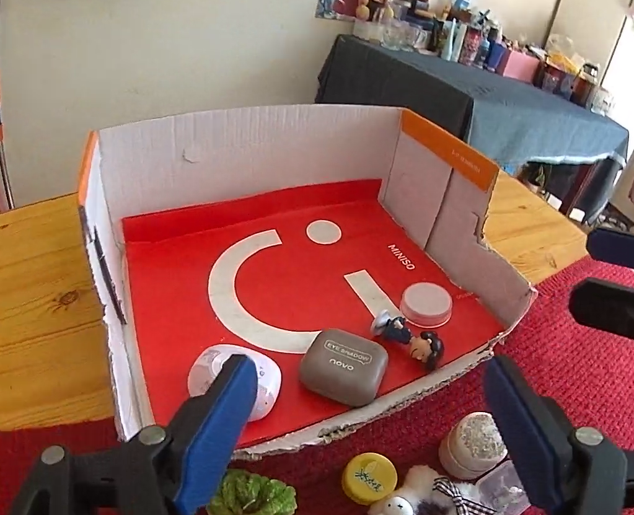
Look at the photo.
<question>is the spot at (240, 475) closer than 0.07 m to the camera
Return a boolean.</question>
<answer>false</answer>
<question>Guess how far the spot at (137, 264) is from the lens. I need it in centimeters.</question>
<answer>About 28.9 cm from the camera.</answer>
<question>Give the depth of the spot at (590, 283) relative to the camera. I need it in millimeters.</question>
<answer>Depth: 111 mm.</answer>
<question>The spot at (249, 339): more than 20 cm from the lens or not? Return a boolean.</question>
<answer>true</answer>
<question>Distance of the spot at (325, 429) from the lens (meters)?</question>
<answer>About 0.176 m from the camera.</answer>
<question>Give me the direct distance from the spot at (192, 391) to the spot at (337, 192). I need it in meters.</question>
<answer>approx 0.242 m</answer>
